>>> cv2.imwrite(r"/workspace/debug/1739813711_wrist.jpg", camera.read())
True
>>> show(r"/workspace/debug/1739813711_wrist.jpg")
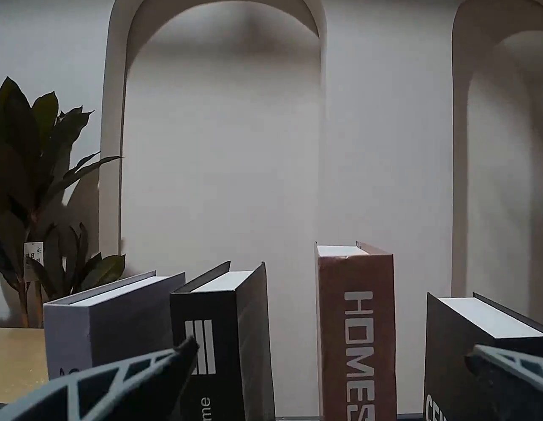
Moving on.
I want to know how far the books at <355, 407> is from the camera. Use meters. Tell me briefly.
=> 0.21 meters from the camera.
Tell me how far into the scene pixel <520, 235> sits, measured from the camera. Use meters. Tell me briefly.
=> Estimated at 1.66 meters.
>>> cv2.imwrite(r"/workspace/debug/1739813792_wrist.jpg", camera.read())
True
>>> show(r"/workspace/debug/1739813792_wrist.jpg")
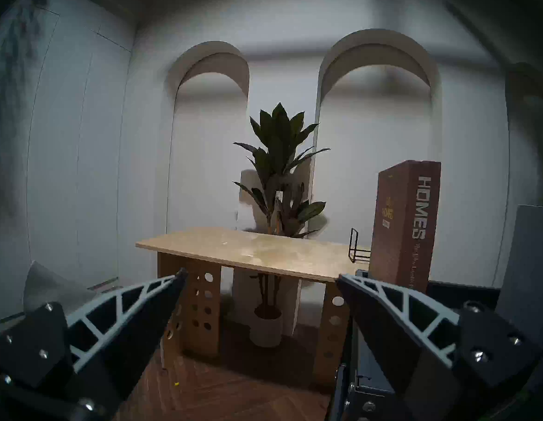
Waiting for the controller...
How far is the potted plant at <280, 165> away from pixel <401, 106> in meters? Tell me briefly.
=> approx 0.98 meters
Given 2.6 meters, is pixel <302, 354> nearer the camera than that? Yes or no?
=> Yes.
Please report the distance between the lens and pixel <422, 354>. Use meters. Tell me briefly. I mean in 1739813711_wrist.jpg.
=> Around 1.45 meters.
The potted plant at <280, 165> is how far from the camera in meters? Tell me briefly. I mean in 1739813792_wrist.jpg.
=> 1.37 meters or so.
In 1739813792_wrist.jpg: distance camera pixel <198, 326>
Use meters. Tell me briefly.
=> Approximately 1.28 meters.
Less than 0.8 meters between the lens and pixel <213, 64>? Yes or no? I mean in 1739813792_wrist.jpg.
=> No.
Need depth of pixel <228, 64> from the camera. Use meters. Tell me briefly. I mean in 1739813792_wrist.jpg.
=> 1.79 meters from the camera.
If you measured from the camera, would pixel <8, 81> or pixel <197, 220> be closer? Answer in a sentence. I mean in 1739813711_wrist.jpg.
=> Pretty sure it's pixel <8, 81>.
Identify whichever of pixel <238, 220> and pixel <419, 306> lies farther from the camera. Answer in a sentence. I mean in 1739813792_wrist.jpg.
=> It would be pixel <238, 220>.
